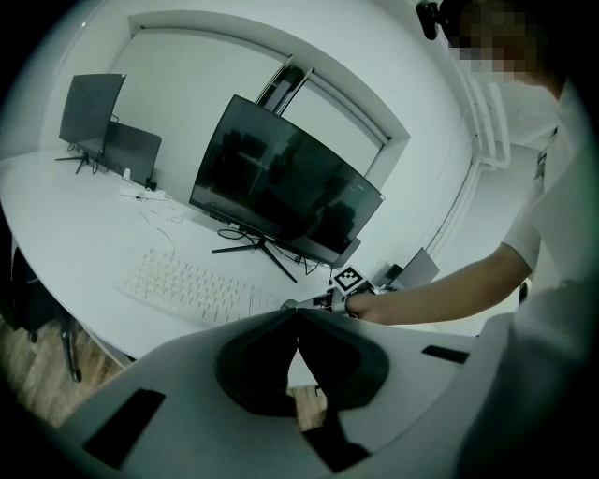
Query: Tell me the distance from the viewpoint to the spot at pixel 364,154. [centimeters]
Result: 82.0 cm
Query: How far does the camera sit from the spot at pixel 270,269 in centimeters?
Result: 51.4 cm
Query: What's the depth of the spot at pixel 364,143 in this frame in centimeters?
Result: 78.5 cm
